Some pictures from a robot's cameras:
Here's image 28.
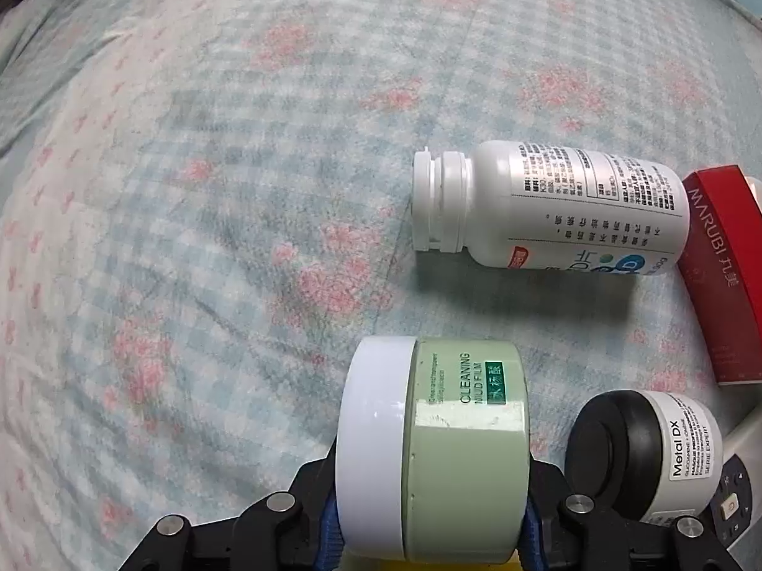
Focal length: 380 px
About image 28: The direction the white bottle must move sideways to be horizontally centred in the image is left.
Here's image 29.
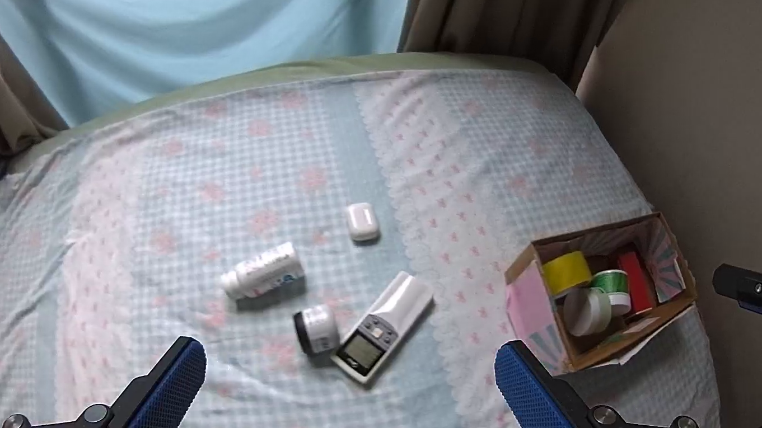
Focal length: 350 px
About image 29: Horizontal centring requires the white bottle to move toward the right.
